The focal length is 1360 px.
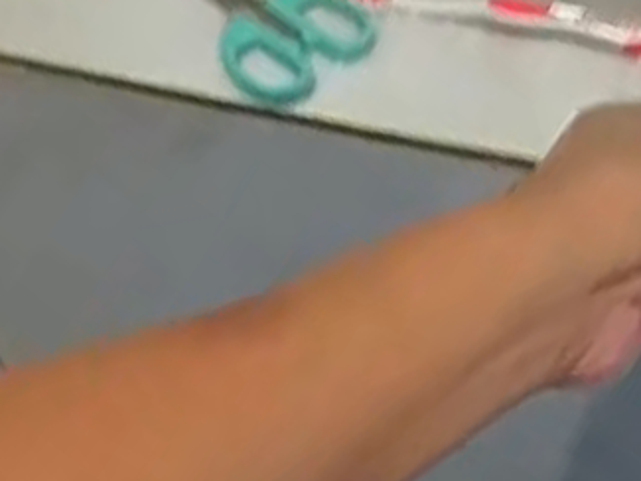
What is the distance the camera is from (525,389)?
0.33m

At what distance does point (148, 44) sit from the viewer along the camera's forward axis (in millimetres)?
612

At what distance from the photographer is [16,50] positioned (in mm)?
621

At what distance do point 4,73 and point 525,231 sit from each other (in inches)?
14.81

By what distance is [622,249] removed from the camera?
33.0cm

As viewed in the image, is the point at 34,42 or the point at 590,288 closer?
the point at 590,288

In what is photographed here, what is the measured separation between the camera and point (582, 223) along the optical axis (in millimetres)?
326

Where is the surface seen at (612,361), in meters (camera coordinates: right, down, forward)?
(0.076, 0.032, 0.355)

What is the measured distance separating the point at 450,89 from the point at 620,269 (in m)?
0.27

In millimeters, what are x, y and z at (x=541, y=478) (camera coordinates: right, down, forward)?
(122, 132, 753)

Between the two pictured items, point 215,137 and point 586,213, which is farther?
point 215,137

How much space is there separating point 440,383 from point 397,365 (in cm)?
1.6

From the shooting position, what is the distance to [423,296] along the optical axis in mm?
299

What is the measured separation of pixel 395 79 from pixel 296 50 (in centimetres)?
4.4

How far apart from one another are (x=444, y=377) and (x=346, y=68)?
0.30 meters

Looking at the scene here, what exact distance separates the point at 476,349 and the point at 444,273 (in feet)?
0.06

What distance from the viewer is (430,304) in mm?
300

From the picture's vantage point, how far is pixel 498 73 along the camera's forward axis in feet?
1.96

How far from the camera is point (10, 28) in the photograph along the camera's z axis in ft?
2.06

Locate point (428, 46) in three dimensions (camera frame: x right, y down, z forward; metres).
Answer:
(0.047, -0.084, 0.597)
